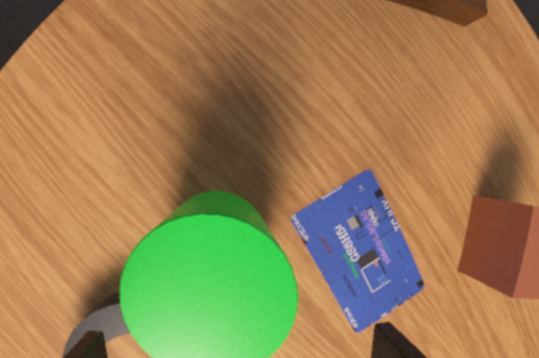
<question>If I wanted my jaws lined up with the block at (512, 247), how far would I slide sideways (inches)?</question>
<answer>5.8 in to the right</answer>
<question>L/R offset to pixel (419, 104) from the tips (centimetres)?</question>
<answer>10.7 cm to the right</answer>
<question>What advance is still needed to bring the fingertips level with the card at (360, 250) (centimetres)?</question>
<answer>about 7.1 cm</answer>
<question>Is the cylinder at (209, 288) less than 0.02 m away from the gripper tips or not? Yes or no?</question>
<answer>no</answer>
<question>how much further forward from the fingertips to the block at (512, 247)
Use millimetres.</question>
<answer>about 29 mm</answer>
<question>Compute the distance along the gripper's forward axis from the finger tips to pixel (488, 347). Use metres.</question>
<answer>about 0.077 m</answer>
